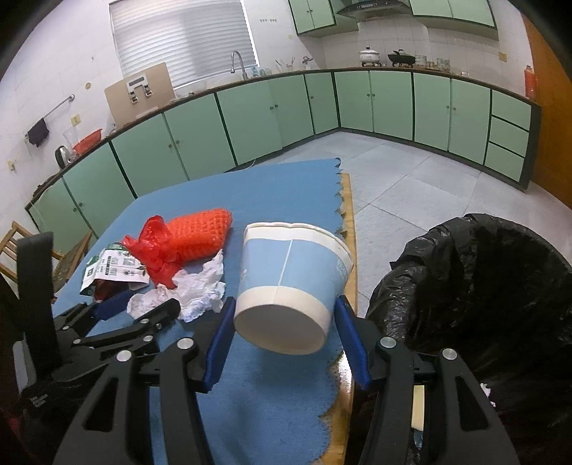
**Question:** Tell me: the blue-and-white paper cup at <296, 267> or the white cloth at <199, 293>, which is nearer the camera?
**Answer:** blue-and-white paper cup

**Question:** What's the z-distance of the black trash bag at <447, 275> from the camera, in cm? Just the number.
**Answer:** 17.8

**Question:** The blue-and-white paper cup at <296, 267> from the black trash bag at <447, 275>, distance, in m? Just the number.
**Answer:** 0.172

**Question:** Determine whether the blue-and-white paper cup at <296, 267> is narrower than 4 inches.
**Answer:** Yes

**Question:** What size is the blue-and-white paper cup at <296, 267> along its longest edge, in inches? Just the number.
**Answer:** 3.2

